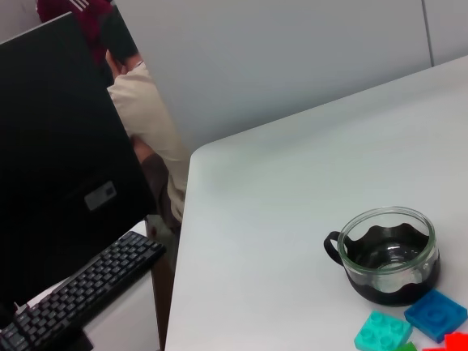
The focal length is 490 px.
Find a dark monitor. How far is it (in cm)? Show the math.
Location: (74, 190)
Opposite edges: (76, 22), (76, 270)
Span in the image = 270 - 22 = 248 px
Actual span ~ 38.1 cm
Distance = focal length * actual span / span in the image = 490 * 38.1 / 248 = 75.3 cm
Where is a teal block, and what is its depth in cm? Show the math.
Location: (384, 332)
Opposite edges: (362, 328), (403, 343)
Span in the image = sqrt((403 - 362)**2 + (343 - 328)**2) = 44 px
Actual span ~ 3.1 cm
Distance = focal length * actual span / span in the image = 490 * 3.1 / 44 = 34.5 cm
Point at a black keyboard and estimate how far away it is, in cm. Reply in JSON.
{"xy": [36, 330], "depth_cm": 78.4}
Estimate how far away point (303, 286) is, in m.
0.436
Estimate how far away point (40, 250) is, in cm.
73.1
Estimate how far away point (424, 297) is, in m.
0.370
